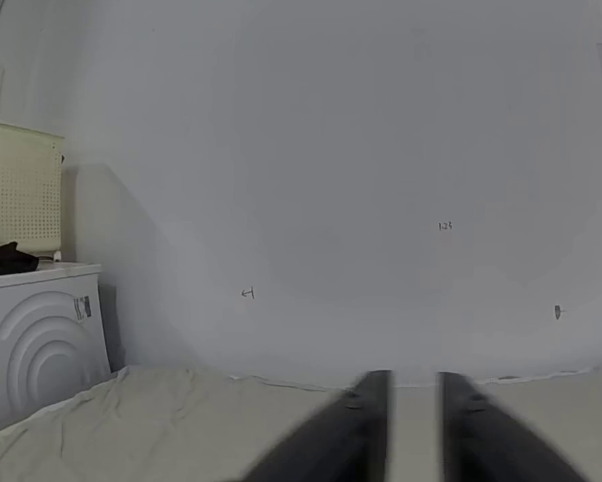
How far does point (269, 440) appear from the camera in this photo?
786 mm

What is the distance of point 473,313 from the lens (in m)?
1.04

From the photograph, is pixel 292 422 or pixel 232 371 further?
pixel 232 371

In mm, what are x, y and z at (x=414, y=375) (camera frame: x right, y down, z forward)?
(325, 417, 1101)

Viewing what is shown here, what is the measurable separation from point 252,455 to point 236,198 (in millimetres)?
800

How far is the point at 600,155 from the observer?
2.912 feet

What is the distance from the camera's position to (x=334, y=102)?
3.801 feet

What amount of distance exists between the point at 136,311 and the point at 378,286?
0.95 meters

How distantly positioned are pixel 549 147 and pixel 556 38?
0.38 meters

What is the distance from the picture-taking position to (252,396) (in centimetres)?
103.6

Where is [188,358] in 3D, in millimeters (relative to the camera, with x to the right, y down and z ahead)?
(-427, 423, 1377)

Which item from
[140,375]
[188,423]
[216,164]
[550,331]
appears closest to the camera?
[188,423]

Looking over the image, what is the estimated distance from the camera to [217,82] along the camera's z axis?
4.270 ft

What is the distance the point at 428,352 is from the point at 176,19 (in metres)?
1.54

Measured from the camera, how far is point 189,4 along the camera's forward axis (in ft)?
4.44

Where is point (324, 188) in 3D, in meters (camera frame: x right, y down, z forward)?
(0.069, -0.160, 1.178)

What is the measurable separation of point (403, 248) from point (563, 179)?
1.747 feet

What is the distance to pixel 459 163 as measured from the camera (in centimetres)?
103.9

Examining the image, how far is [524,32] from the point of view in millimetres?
946

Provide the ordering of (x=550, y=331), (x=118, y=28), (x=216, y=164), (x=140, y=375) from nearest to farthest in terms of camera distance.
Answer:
1. (x=550, y=331)
2. (x=140, y=375)
3. (x=216, y=164)
4. (x=118, y=28)

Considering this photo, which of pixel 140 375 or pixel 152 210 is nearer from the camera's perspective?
pixel 140 375

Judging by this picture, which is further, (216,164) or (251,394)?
(216,164)

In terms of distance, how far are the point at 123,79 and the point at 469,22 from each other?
4.500ft
